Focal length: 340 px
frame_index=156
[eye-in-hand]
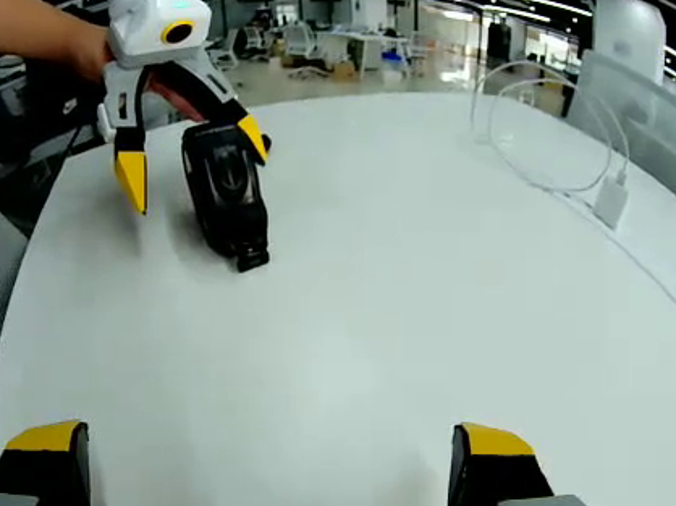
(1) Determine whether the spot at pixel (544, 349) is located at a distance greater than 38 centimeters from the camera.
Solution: no
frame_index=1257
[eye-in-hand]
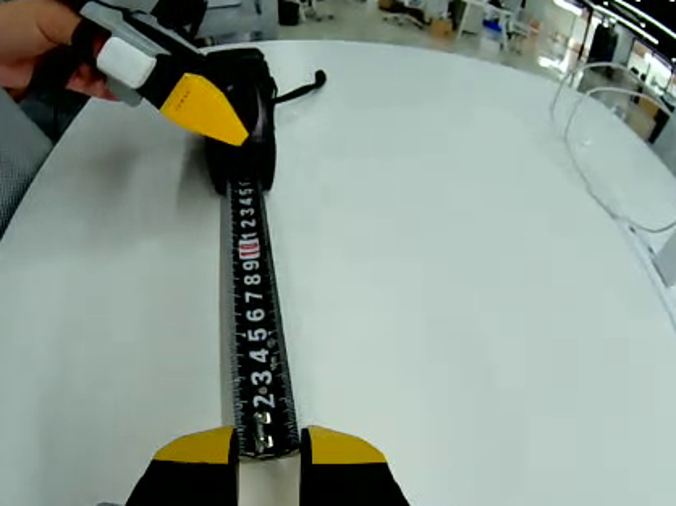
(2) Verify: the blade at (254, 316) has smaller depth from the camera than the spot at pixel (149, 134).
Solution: yes
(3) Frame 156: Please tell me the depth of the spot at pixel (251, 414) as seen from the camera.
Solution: 14.8 centimeters
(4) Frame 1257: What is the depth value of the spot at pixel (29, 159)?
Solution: 23.2 centimeters
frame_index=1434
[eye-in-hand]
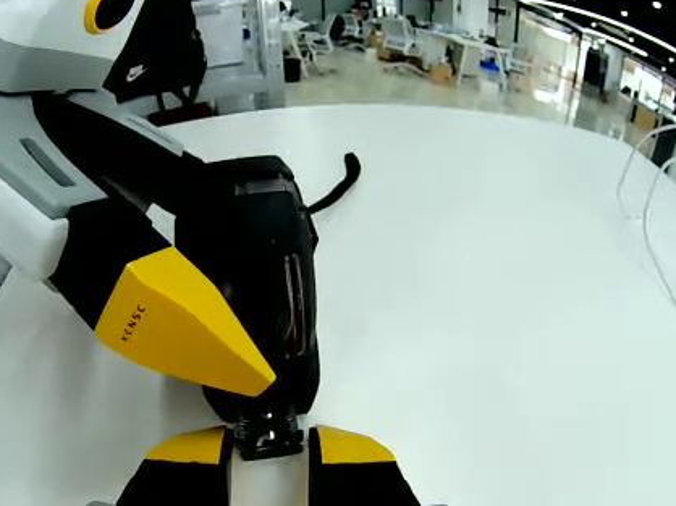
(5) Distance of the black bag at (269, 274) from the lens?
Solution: 10.7 centimeters
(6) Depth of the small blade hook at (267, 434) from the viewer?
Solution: 11.4 centimeters
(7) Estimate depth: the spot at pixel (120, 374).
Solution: 14.1 centimeters
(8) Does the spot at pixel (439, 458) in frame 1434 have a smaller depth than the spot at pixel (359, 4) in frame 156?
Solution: yes
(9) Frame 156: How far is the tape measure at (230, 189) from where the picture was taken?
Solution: 21.7 centimeters
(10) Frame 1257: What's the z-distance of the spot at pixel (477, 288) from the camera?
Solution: 19.1 centimeters
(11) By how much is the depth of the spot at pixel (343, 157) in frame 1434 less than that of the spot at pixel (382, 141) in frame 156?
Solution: 10.1 centimeters
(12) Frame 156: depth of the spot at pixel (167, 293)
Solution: 21.1 centimeters
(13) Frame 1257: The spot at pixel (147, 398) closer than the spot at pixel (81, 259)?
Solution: yes
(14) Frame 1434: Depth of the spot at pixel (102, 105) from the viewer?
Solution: 11.8 centimeters
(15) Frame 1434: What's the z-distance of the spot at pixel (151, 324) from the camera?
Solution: 7.2 centimeters
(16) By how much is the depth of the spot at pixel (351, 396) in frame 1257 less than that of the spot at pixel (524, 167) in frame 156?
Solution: 25.8 centimeters
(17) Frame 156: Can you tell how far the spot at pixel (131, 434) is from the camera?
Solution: 12.9 centimeters
